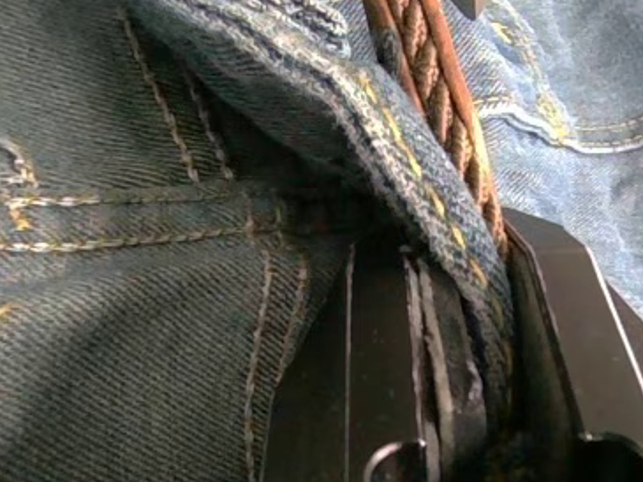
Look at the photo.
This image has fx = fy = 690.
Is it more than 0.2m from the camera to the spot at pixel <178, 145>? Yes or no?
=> No
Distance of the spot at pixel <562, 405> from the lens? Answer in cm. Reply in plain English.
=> The spot at pixel <562, 405> lies at roughly 5.9cm from the camera.
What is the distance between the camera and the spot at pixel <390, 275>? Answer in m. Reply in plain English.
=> Along the camera's viewing axis, the spot at pixel <390, 275> is 0.078m out.
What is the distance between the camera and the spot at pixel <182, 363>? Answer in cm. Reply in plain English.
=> In camera coordinates, the spot at pixel <182, 363> has a depth of 8.9cm.
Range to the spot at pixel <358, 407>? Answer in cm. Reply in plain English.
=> The camera sees the spot at pixel <358, 407> at a depth of 6.2cm.
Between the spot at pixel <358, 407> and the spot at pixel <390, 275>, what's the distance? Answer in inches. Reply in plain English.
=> The spot at pixel <358, 407> and the spot at pixel <390, 275> are 0.8in apart.
